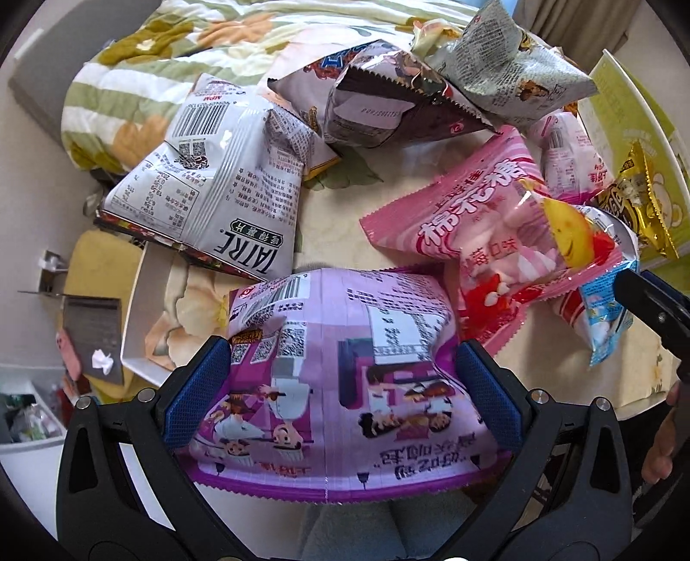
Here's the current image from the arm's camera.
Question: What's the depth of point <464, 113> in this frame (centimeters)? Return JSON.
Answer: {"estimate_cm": 13.7}

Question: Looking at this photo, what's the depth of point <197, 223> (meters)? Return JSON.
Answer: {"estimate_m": 0.119}

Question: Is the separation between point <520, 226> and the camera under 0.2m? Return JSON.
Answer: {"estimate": true}

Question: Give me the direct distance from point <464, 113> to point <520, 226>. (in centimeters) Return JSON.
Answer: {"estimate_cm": 8.7}

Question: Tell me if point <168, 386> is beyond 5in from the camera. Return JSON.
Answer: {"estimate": false}

